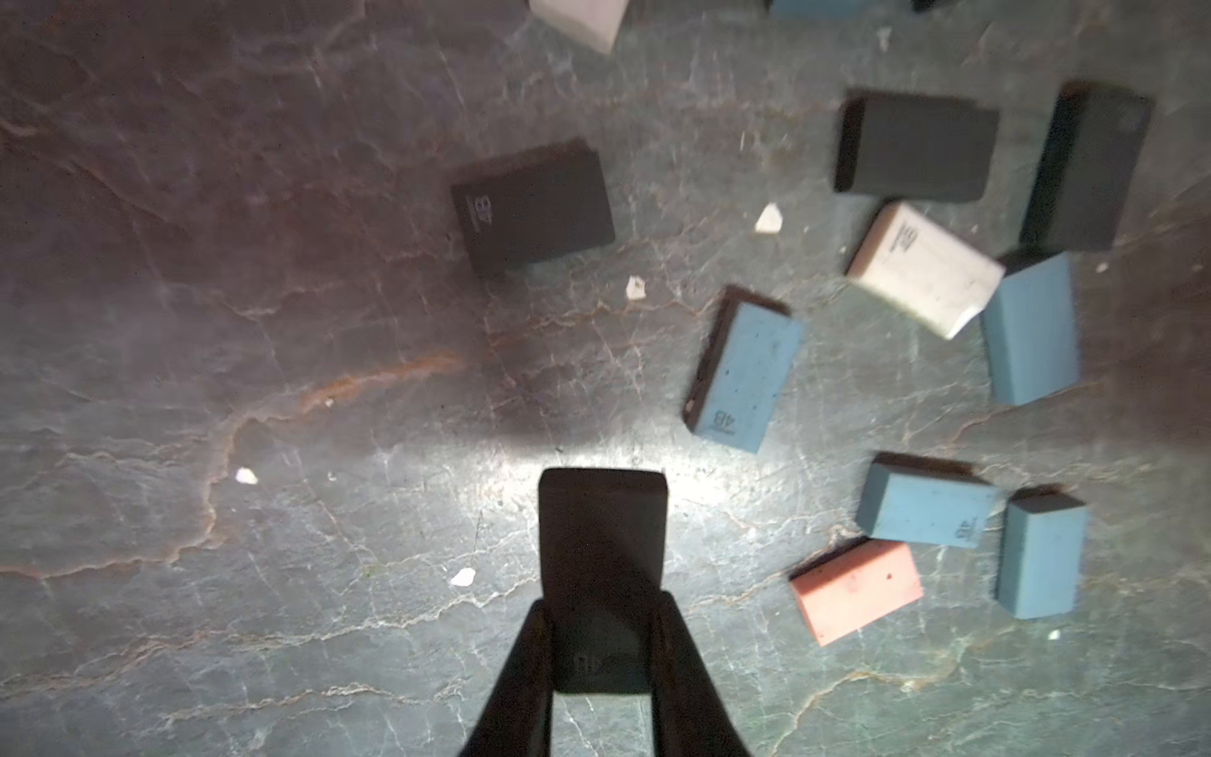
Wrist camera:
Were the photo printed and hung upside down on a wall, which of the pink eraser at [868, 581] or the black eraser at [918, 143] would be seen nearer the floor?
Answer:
The black eraser.
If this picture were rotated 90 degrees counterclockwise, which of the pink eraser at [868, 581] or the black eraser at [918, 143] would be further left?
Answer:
The black eraser.
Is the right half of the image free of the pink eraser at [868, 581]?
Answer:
No.
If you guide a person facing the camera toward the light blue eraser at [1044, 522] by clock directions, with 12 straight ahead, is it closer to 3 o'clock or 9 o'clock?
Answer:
9 o'clock.
